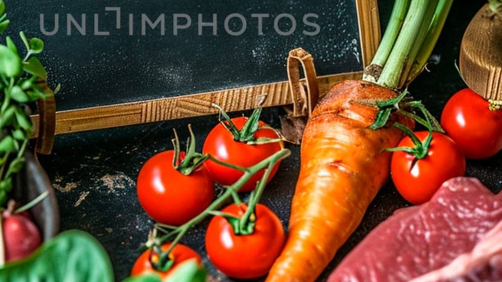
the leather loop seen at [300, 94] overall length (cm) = 4.4
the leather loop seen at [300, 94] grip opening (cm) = 1.3
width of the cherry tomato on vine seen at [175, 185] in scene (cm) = 3.4
